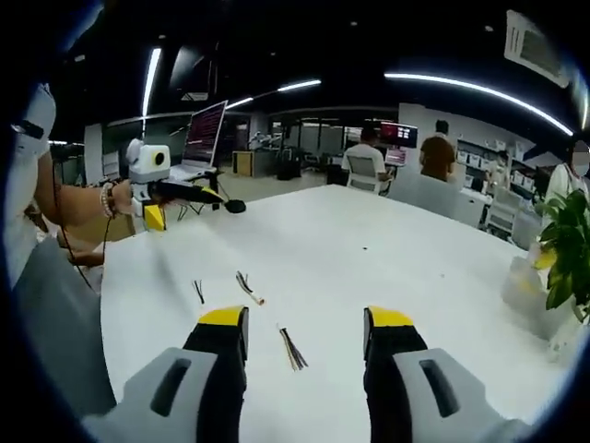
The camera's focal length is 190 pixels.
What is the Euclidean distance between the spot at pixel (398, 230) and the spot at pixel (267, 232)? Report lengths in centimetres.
42.5 centimetres
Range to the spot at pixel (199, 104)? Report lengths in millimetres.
3969 millimetres
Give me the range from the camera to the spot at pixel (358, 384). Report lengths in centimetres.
16.8 centimetres
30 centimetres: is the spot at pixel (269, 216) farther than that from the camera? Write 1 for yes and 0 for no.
1
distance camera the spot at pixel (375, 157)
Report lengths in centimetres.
195.0 centimetres
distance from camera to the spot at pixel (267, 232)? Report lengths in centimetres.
53.3 centimetres
